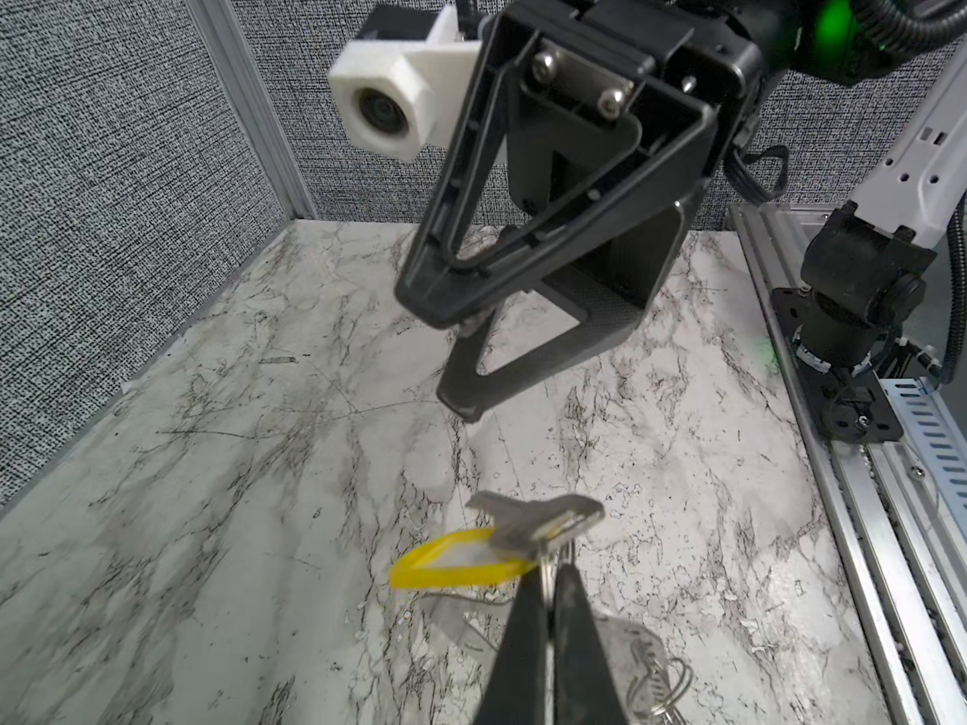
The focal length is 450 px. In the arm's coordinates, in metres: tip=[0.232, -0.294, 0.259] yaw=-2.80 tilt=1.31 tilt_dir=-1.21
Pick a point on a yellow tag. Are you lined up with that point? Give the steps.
Yellow tag: pixel (458, 559)
Where the gripper would land if lowered vertically: (542, 594)
Offset right in the picture ≈ -0.020 m
Offset up in the picture ≈ 0.009 m
Picture right, in the arm's axes = (cos(yaw), sin(yaw)) = (cos(-2.80), sin(-2.80)) = (-0.942, -0.335)
Picture up, in the arm's axes = (-sin(yaw), cos(yaw)) = (0.335, -0.942)
Move = offset right × picture right + offset up × picture up = -0.020 × (-0.942, -0.335) + 0.009 × (0.335, -0.942) = (0.022, -0.002) m
Goal = tip + move = (0.232, -0.294) + (0.022, -0.002) = (0.254, -0.296) m
Length of the move = √(0.022² + (-0.002)²) = 0.022 m
Lined up (within 0.02 m)? 0.022 ≥ 0.02, so no
